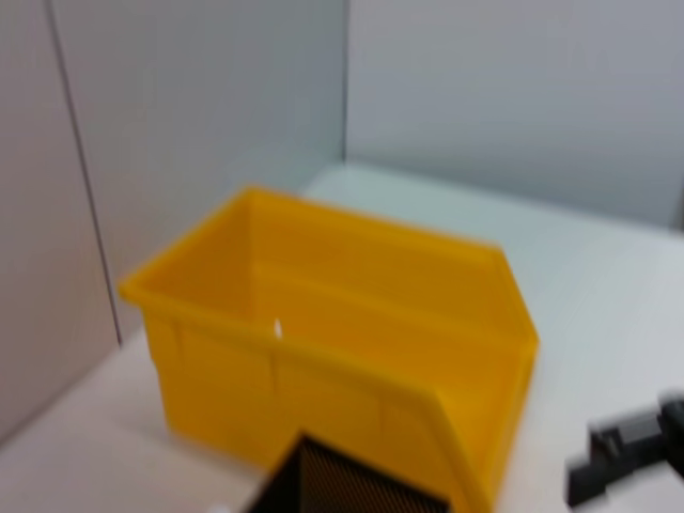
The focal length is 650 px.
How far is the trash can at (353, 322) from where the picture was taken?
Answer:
47.0 cm
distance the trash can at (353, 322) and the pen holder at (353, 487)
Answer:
19.0 cm
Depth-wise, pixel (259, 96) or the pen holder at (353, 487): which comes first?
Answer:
the pen holder at (353, 487)
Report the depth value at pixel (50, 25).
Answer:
37.9 cm
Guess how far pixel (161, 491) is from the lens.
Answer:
39.7 cm
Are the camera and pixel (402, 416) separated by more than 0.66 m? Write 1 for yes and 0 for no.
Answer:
0
